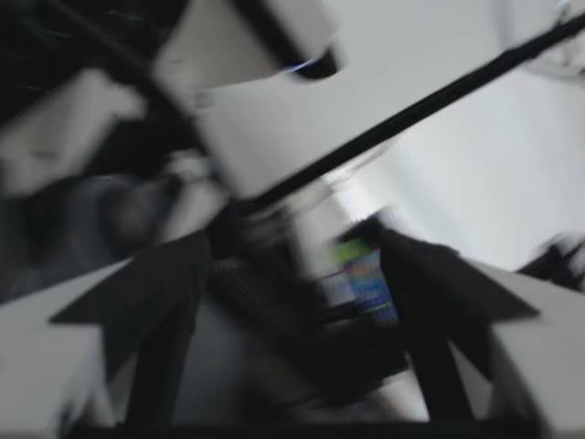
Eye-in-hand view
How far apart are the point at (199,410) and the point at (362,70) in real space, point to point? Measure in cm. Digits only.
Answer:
51.4
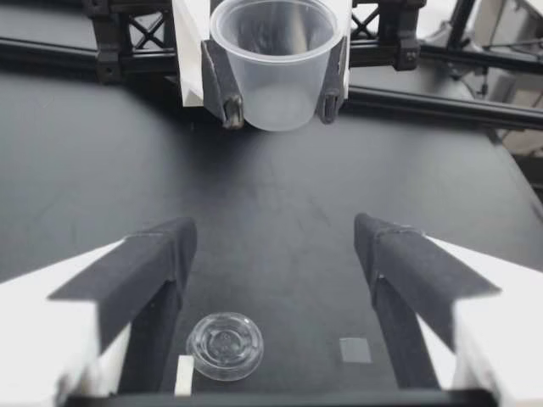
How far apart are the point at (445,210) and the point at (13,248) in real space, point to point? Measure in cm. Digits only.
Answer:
34.2
